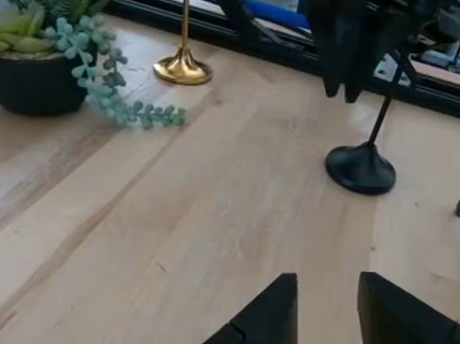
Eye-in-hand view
If the green potted plant at pixel [35, 47] were picked up and set down at the gold holder at pixel [184, 72], it would have traveled across the image to the right.
Judged by distance to the camera, the gold holder at pixel [184, 72] versus the green potted plant at pixel [35, 47] is farther.
